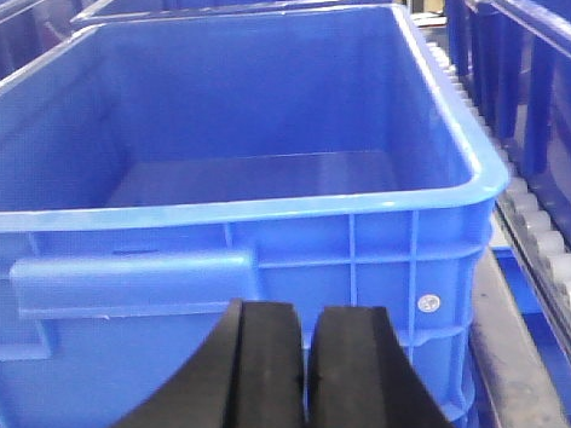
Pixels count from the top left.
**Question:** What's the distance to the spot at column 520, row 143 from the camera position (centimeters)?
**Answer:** 63.5 cm

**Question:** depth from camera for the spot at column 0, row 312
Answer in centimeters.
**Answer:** 28.6 cm

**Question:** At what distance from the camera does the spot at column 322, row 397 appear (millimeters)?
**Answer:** 87 mm

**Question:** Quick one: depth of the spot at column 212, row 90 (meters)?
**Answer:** 0.650 m

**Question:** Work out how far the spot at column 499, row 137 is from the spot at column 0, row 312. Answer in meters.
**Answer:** 0.577 m

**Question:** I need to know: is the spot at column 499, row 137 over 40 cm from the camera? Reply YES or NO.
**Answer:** YES

